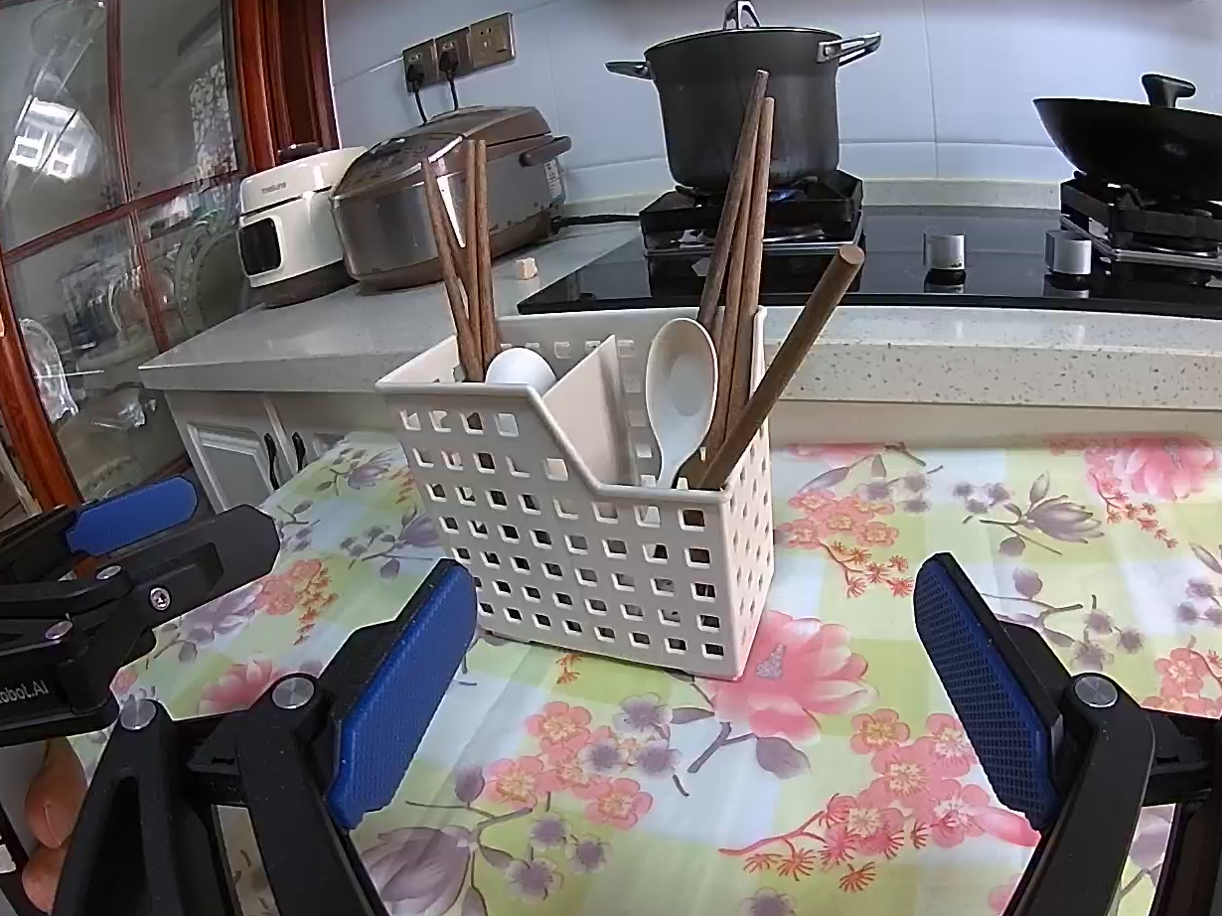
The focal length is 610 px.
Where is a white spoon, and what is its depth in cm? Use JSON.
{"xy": [680, 382], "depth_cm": 26.0}
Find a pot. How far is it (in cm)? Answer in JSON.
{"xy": [701, 74], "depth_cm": 52.3}
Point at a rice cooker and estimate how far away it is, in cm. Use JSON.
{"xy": [293, 257], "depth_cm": 77.2}
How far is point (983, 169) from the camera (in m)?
0.799
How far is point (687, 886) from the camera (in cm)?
16.8
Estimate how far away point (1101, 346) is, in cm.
30.6
